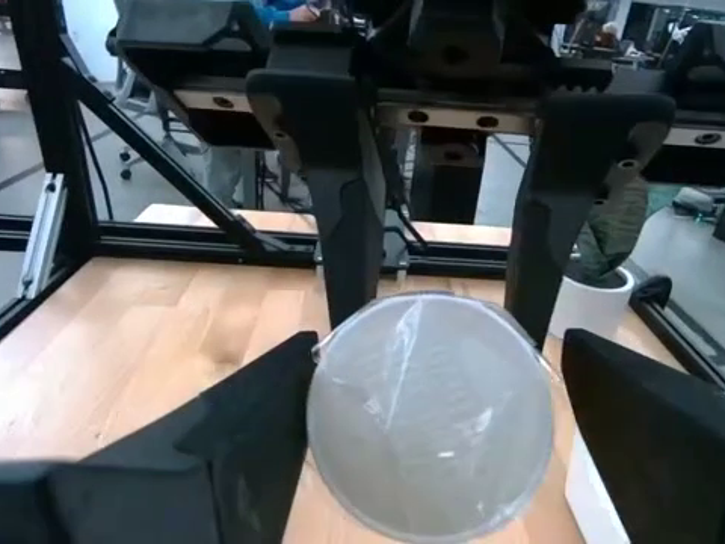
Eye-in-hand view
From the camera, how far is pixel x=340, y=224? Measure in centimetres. 12.6
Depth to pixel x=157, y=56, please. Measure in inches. 5.4
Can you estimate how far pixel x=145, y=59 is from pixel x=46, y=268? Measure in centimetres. 55.3
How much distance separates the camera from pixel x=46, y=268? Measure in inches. 23.4
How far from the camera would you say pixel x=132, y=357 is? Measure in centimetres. 48.3
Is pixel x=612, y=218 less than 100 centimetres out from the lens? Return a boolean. true
